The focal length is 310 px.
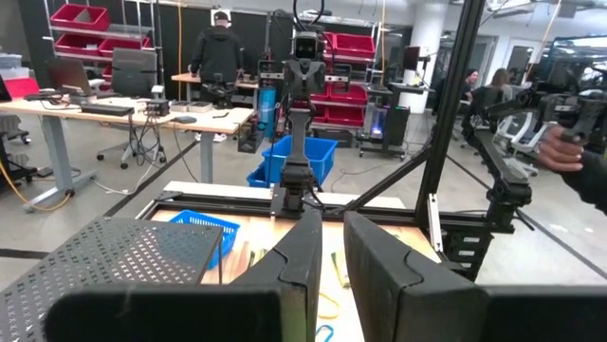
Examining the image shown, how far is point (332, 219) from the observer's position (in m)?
0.852

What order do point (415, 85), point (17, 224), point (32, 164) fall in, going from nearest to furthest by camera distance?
1. point (17, 224)
2. point (32, 164)
3. point (415, 85)

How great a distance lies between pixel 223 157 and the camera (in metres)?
3.355

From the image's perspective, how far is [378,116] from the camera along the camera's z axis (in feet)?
13.673

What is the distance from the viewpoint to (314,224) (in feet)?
0.303

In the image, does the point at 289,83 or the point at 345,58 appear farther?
the point at 345,58

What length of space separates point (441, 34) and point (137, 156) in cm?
428.9

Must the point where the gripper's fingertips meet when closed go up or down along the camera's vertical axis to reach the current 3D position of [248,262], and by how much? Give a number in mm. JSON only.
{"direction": "down", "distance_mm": 173}

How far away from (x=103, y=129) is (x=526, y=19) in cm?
605.6

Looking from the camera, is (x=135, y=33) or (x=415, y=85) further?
(x=135, y=33)

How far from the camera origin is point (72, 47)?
12.824 ft

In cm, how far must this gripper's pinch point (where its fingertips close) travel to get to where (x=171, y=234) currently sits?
44.0

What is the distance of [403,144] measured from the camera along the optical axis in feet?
13.792

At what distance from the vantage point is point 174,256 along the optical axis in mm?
434

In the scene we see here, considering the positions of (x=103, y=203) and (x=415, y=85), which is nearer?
(x=103, y=203)

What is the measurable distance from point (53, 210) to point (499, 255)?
3.296m

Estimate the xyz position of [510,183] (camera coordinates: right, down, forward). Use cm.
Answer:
(53.5, 2.7, 79.5)

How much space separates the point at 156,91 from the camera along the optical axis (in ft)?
8.750

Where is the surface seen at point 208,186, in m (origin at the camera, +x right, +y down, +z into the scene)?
(-0.306, 0.041, 0.962)

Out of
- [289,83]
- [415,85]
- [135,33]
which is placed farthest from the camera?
[135,33]

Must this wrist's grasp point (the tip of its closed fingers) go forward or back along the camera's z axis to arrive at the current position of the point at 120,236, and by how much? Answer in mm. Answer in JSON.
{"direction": "forward", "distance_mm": 358}

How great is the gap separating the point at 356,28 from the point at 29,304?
4.632 metres

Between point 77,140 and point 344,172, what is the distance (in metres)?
3.079

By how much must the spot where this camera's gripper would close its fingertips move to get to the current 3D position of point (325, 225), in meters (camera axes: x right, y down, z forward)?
(0.043, 0.121, 0.722)

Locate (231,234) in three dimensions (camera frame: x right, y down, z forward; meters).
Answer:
(-0.161, 0.131, 0.667)

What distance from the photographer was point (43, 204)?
2.269 m

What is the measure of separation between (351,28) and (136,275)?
454.9cm
